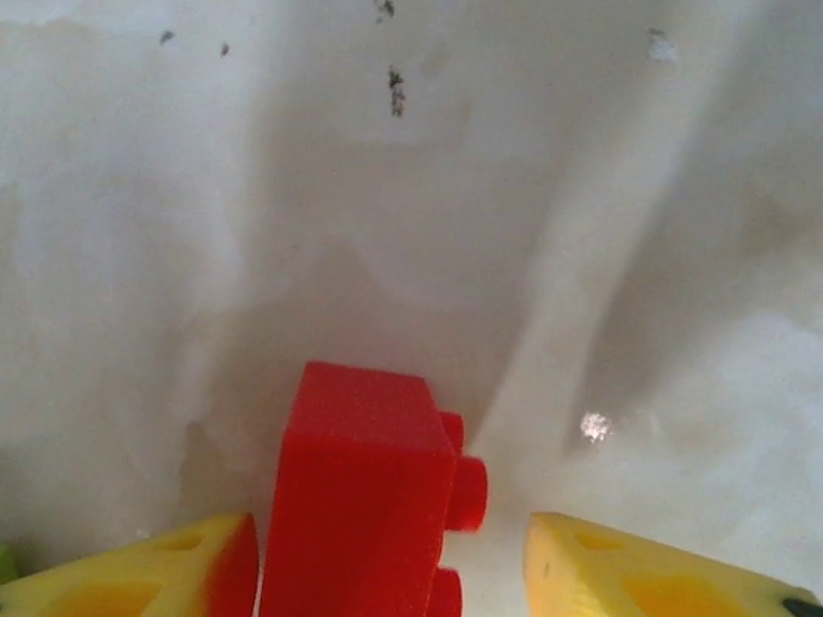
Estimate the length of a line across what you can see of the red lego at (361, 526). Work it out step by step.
Actual span ~ 2.0 cm
Edge pixels: (273, 514), (442, 538)
Span in pixels = sqrt((442 - 273)**2 + (538 - 514)**2) = 171 px
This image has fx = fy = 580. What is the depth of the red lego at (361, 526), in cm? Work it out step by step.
Distance = focal length * actual span / span in pixels = 580 * 2.0 / 171 = 6.8 cm
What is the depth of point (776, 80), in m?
0.088
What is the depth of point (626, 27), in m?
0.085
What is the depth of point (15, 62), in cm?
8.2
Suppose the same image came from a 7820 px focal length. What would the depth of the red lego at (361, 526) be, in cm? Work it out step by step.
Distance = focal length * actual span / span in pixels = 7820 * 2.0 / 171 = 91.5 cm
